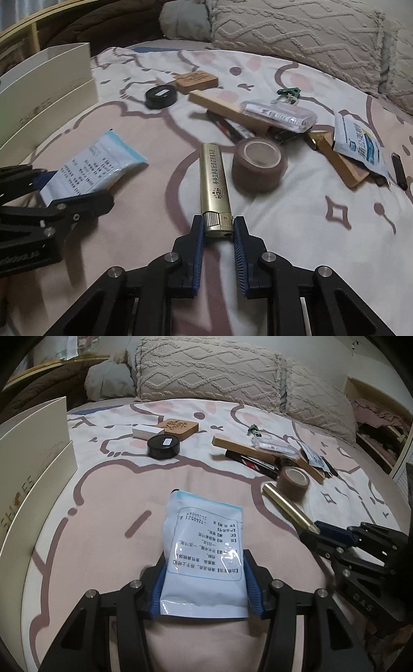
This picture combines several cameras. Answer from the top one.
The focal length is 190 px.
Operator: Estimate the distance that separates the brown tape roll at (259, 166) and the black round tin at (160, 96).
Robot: 18.1 cm
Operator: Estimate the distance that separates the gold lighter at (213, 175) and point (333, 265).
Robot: 10.8 cm
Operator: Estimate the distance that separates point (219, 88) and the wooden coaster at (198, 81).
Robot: 3.6 cm
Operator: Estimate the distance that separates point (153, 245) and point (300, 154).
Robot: 15.3 cm
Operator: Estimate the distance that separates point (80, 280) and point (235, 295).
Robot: 10.2 cm
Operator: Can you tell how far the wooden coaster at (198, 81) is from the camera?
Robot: 27.7 cm
